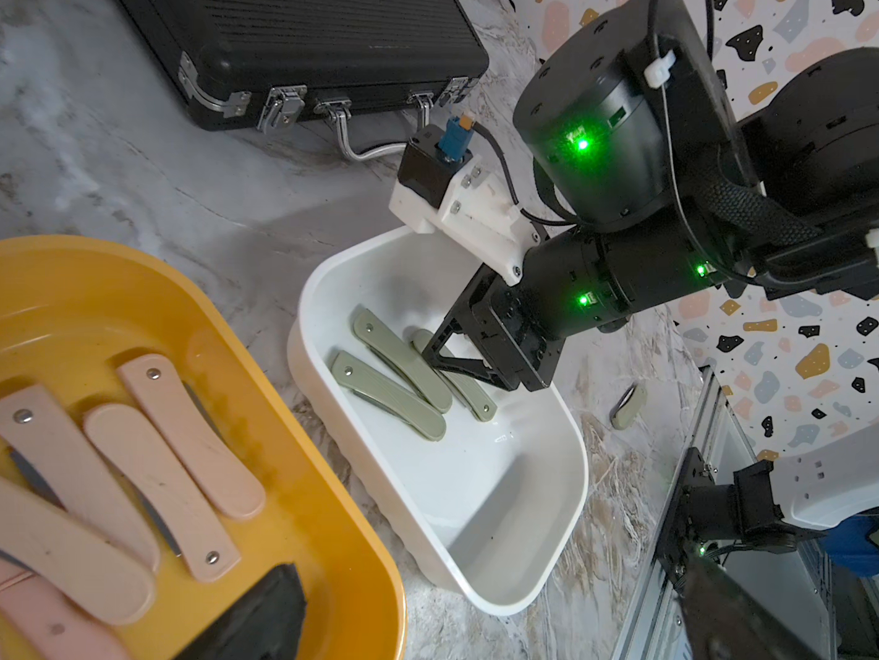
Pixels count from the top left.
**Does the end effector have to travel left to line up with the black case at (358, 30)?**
yes

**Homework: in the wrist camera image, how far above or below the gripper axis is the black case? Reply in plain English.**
Offset is 14.5 centimetres up.

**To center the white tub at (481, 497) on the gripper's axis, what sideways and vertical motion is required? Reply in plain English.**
Go 0.9 centimetres left and 17.2 centimetres down.

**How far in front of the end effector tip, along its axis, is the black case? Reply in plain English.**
Approximately 32.3 centimetres.

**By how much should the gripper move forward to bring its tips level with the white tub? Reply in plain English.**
19.2 centimetres from the fingertips.

